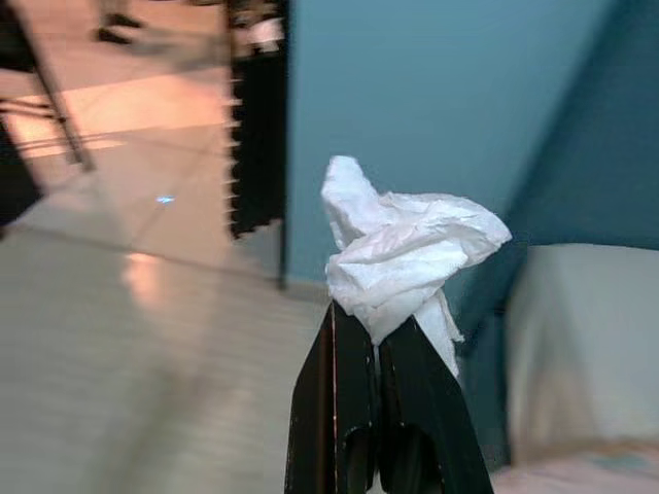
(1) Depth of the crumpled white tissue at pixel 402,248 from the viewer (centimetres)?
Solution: 9
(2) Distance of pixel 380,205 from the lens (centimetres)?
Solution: 11
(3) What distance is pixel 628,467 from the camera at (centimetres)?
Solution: 37
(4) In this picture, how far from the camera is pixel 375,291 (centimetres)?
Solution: 8
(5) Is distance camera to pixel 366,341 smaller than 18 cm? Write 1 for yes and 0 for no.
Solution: 1
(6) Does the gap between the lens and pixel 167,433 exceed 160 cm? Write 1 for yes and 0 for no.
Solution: 0
